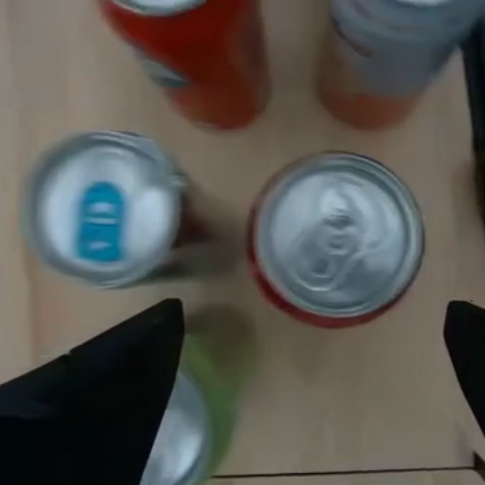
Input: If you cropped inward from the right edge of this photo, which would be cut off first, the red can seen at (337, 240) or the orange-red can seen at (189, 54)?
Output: the red can
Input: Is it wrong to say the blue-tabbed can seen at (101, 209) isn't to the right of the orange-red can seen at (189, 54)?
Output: no
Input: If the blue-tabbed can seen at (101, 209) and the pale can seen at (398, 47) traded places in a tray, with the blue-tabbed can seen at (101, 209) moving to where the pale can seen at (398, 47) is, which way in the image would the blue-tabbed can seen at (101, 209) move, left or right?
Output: right
